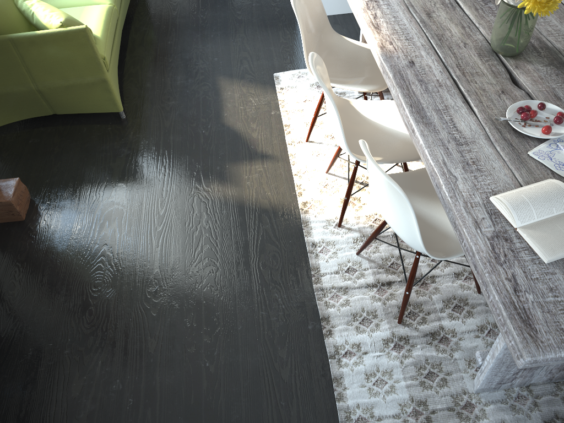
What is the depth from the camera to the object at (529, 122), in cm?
163.3
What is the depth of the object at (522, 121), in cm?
162.4
